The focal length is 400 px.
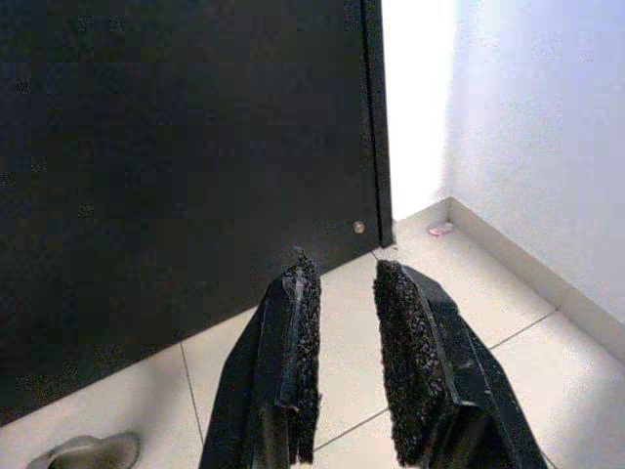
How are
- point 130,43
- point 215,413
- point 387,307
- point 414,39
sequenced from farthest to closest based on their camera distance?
1. point 414,39
2. point 130,43
3. point 387,307
4. point 215,413

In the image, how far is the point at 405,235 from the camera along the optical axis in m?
1.092

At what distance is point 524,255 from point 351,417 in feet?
1.762

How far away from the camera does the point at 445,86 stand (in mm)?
880

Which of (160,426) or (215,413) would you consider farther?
(160,426)

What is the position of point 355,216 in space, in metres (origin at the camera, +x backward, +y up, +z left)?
(-0.969, 0.029, -0.114)

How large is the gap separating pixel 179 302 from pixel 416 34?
755 mm

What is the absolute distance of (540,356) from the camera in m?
0.821

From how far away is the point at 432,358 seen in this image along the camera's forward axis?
0.238 ft

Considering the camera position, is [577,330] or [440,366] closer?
[440,366]

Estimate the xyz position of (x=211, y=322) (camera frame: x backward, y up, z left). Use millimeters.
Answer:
(-975, -232, 239)

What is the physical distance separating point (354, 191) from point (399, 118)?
189 mm

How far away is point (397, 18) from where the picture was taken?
2.470 feet

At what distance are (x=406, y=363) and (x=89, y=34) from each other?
634 millimetres

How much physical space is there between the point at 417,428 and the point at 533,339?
92.1 centimetres

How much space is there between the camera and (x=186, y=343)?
973 millimetres

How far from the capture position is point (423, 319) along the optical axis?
0.081m

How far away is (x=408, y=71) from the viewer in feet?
2.709

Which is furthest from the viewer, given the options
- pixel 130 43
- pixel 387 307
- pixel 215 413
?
pixel 130 43

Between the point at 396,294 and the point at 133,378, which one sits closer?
the point at 396,294

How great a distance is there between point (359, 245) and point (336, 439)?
0.463 meters

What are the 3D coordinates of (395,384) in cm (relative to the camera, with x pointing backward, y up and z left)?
(-8.6, -3.4, -1.9)

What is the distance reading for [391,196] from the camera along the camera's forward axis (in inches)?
39.17
